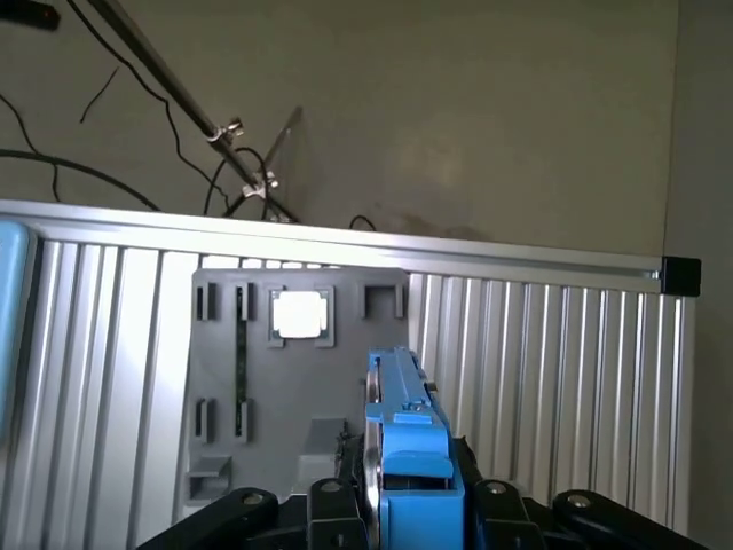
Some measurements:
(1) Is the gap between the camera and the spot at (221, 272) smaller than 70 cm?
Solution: Yes
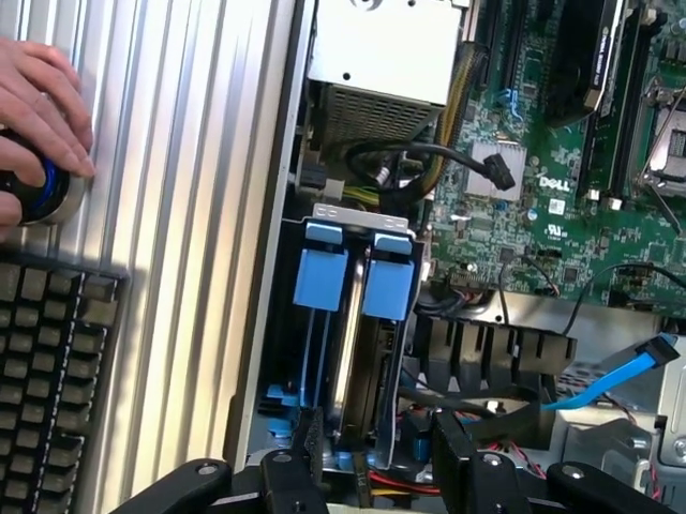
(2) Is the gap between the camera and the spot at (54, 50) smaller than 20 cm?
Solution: No
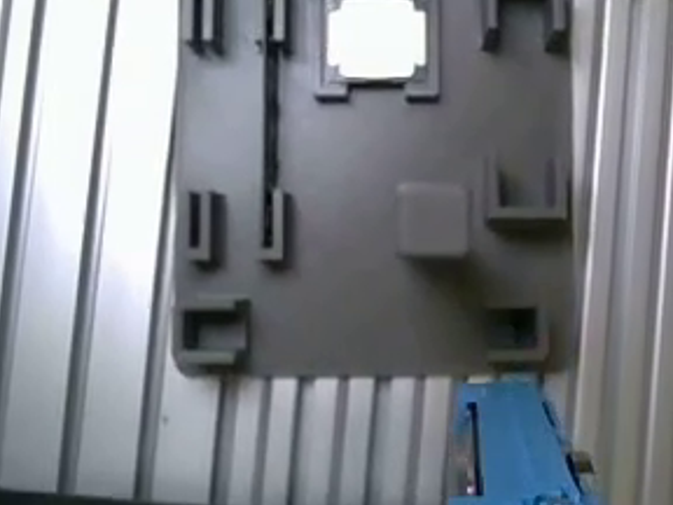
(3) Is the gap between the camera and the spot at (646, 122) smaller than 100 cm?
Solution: Yes
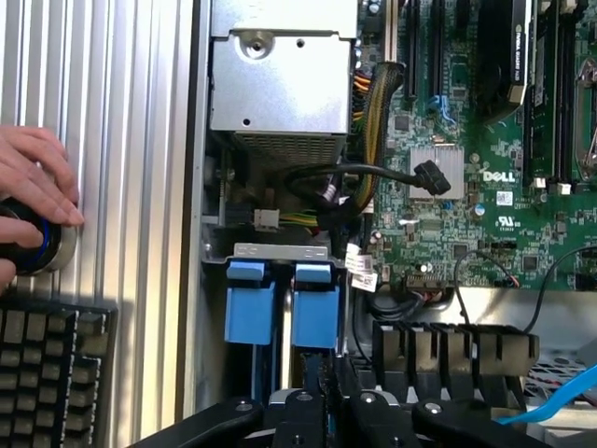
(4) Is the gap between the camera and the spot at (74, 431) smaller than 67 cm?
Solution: Yes
